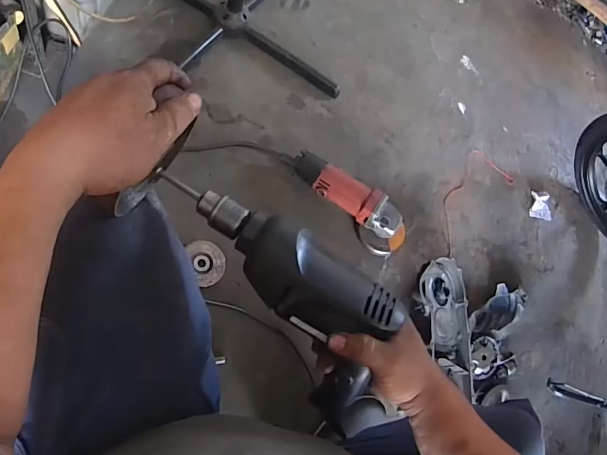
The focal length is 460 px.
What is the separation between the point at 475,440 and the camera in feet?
1.255

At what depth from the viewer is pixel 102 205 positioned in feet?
1.161

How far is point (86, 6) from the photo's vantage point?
2.679 feet

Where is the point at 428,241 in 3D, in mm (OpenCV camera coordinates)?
(284, 35, 1021)

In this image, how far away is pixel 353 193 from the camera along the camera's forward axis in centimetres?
91.1

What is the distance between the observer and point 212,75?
964 millimetres

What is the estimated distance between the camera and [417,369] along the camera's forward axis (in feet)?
1.318

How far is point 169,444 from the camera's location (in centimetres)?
34.8

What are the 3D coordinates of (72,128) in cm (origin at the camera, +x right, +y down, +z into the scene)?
(-14.1, -6.0, 25.2)

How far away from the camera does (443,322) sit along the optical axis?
2.925 ft

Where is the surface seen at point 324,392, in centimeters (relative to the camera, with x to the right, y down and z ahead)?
(2.6, 17.3, 46.1)

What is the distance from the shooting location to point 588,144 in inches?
42.30
